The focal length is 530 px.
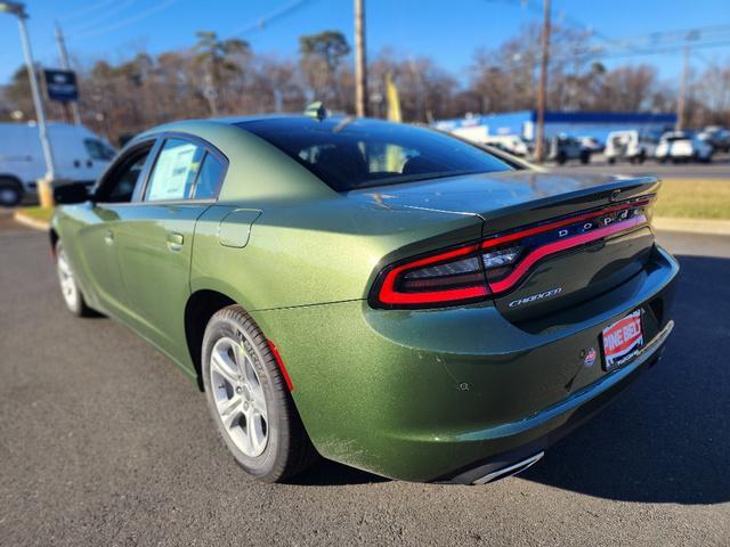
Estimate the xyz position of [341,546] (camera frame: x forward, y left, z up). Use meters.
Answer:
(1.92, 0.09, -1.00)

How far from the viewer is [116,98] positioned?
5356cm

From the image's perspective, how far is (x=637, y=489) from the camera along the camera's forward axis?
2.11 m

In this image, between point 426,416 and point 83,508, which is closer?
point 426,416

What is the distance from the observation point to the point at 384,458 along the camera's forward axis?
5.88 ft

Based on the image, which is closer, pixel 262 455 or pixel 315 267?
pixel 315 267

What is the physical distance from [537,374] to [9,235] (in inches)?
487

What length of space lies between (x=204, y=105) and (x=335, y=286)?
2429 inches

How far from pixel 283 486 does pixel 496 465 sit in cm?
101

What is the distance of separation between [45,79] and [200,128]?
2162cm

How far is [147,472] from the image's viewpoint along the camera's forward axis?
244cm

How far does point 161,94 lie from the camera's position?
55.7m

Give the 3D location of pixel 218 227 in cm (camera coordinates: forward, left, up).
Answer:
(228, 64, 20)

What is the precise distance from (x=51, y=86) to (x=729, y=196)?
2243 cm

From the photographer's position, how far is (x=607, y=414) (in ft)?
8.72

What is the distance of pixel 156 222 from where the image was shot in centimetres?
279

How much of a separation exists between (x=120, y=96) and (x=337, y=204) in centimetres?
6012

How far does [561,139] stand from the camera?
33.2 meters

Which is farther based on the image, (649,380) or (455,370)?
(649,380)

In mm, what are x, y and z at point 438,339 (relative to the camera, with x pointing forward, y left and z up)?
(1632, -228, -203)

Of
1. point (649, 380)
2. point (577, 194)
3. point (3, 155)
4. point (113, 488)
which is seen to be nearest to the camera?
point (577, 194)

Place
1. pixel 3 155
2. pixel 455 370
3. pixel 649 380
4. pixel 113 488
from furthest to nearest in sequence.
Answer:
1. pixel 3 155
2. pixel 649 380
3. pixel 113 488
4. pixel 455 370

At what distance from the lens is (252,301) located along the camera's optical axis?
2053 mm
